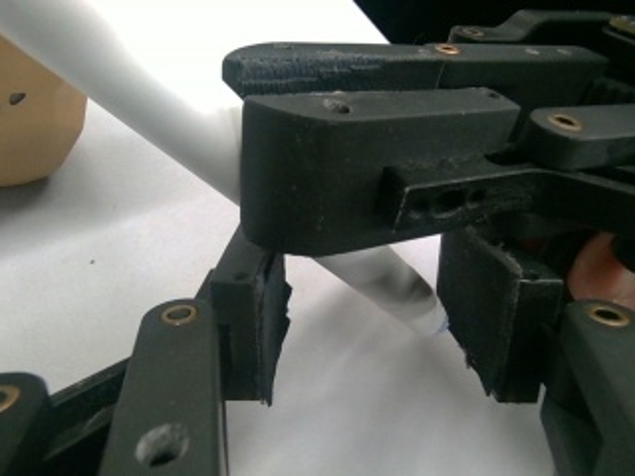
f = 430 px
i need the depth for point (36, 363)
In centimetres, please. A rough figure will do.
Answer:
11 centimeters.
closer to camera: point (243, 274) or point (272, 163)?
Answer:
Point (272, 163).
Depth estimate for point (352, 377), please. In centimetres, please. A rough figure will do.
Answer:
16 centimeters.
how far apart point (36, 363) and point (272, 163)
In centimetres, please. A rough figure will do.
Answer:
9 centimeters.
